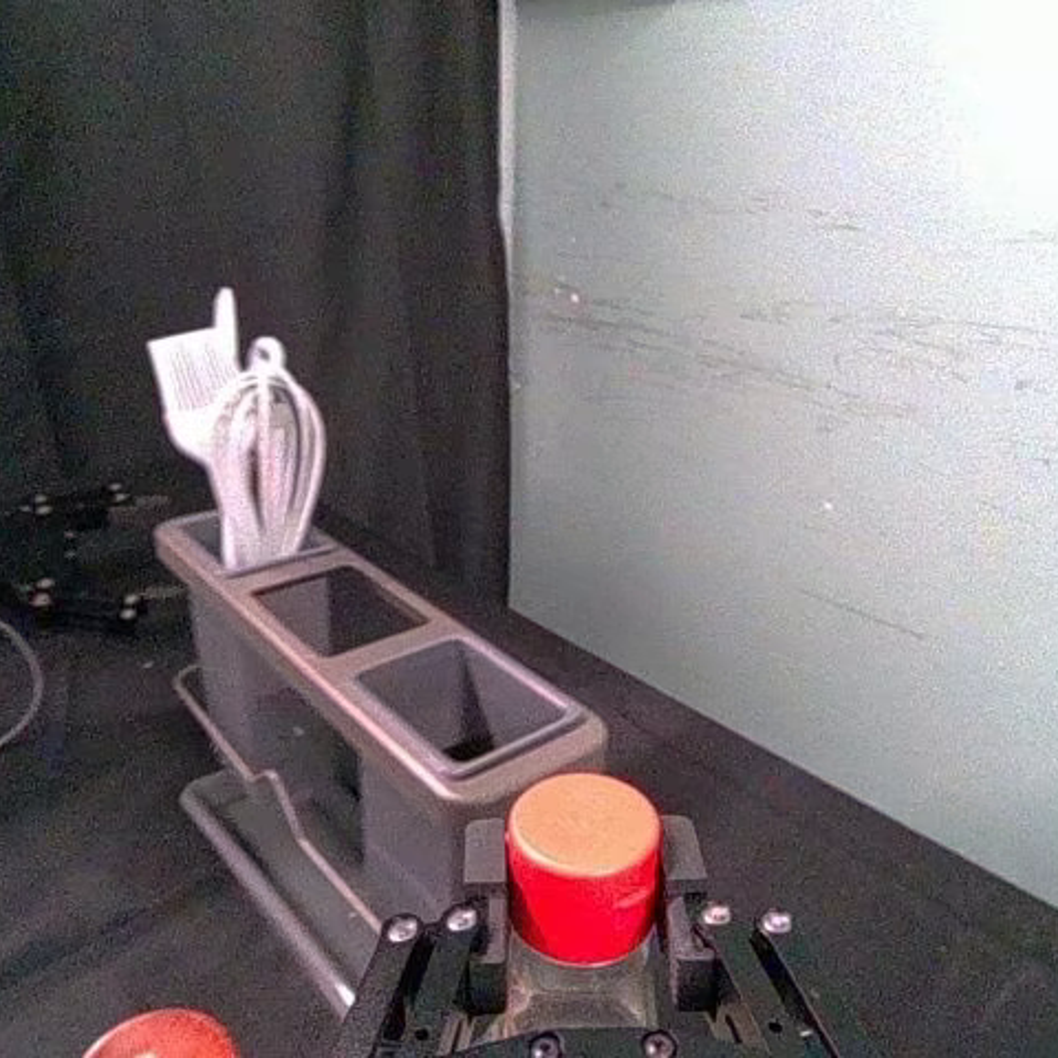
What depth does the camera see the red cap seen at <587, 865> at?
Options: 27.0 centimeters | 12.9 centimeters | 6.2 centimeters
12.9 centimeters
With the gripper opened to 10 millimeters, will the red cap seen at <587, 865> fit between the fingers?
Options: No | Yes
No
